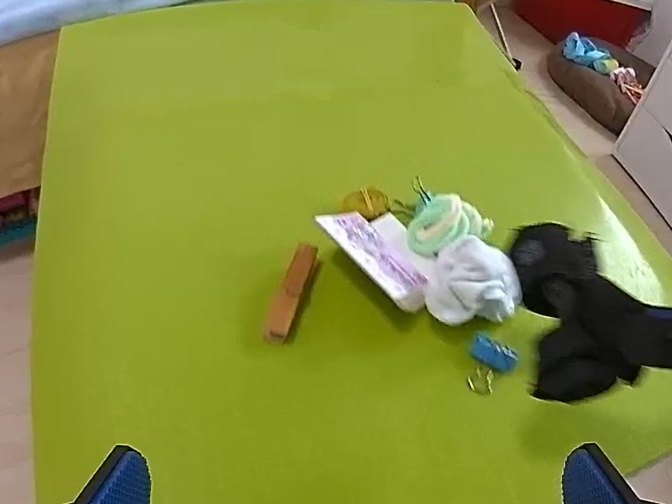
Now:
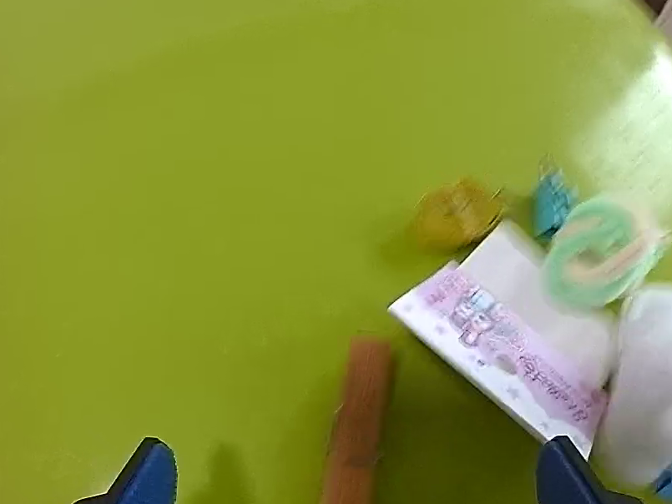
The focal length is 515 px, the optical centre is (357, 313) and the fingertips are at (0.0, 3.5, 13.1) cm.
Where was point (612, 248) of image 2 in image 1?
[441, 218]
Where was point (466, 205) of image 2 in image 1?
[371, 198]
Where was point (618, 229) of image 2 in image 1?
[446, 209]
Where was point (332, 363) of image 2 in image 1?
[285, 257]
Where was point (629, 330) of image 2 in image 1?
[446, 257]
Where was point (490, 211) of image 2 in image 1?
[385, 203]
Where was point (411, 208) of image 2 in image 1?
[341, 198]
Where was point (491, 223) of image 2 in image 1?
[383, 208]
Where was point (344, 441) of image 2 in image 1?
[286, 282]
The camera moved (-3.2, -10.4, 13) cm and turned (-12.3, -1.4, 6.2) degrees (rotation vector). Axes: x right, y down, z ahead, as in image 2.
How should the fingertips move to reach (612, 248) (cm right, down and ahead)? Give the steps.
Match in image 1: (441, 218)
Lens distortion: too large to triangulate
Depth by eye ≈ 14.7 cm
Right of the camera ≈ 8.0 cm
Down from the camera ≈ -2.1 cm
Offset = (right, down, depth) - fingertips = (8.0, -2.1, 14.7) - (0.0, 3.5, 13.1) = (8.0, -5.6, 1.6) cm
Between the fingers? no
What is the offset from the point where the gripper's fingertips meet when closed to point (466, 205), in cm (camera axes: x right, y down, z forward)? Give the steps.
Match in image 1: (371, 198)
Lens distortion: small
Corrected for the turn = (371, 198) rotated by (12.3, 1.4, -6.2) degrees = (365, 73)
Disparity in y = 73 - 205 = -132 px
Pixels from centre = 73 - 313 = -240 px
Depth = (focal length * move down - pixels from centre * move ahead) / disparity = (515 * (-10.4) - (-240) * 13) / (-132) = (-5356 - (-3120)) / (-132) = -2236 / (-132) = 16.9 cm
Right of the camera ≈ 3.7 cm
Down from the camera ≈ -3.7 cm
Offset = (right, down, depth) - fingertips = (3.7, -3.7, 16.9) - (0.0, 3.5, 13.1) = (3.7, -7.2, 3.8) cm
Between the fingers? no
